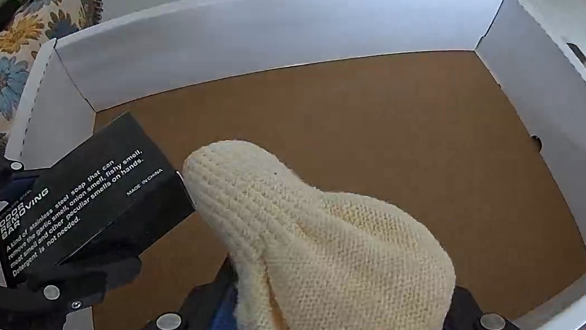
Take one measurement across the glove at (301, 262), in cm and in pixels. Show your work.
Real span ≈ 5.5 cm
Endpoints: (238, 295), (404, 211)
Span in the image = √((404 − 238)² + (295 − 211)²) = 186 px
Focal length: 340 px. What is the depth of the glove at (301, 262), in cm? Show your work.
Depth = focal length × real span / span in the image = 340 × 5.5 / 186 = 10.1 cm
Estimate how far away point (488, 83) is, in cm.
36.7
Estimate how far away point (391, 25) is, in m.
0.333
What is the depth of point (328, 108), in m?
0.328
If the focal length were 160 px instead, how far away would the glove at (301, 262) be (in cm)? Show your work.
Depth = focal length × real span / span in the image = 160 × 5.5 / 186 = 4.7 cm
